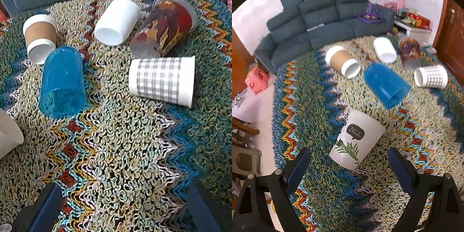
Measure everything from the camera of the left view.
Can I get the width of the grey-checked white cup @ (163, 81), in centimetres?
5.5 centimetres
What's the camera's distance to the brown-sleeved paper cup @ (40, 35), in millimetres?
312 millimetres
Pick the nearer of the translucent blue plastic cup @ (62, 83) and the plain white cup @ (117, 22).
the translucent blue plastic cup
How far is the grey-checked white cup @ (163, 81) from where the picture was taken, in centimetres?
24.3 centimetres
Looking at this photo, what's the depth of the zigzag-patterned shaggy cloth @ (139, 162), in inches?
10.0 inches
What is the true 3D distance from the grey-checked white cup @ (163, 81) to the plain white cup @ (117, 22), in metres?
0.152 metres
